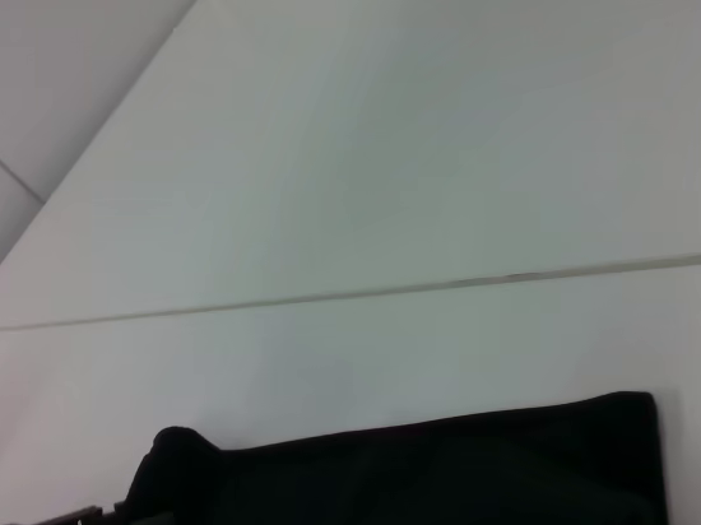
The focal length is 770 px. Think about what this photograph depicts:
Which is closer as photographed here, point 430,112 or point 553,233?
point 553,233

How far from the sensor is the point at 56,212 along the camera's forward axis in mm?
814

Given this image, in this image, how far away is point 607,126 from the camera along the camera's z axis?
1.401 feet

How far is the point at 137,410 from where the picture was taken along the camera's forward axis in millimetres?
492

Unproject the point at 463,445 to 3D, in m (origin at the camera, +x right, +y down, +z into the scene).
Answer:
(0.048, 0.079, 0.334)

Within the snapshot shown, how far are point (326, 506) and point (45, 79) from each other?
71.0 cm

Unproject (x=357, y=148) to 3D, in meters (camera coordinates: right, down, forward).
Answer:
(0.005, -0.083, 0.560)

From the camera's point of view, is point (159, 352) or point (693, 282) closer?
point (693, 282)

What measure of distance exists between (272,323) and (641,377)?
231 mm

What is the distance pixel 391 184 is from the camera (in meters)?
0.504

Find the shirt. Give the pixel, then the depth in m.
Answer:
(439,483), 0.328 m

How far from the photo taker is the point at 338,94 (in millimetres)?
634

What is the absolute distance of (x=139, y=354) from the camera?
536 mm

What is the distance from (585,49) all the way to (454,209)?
0.139 meters

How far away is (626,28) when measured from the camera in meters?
0.478

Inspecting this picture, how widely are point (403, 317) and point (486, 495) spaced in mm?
122

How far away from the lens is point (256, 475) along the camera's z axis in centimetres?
38.9

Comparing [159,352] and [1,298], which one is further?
[1,298]
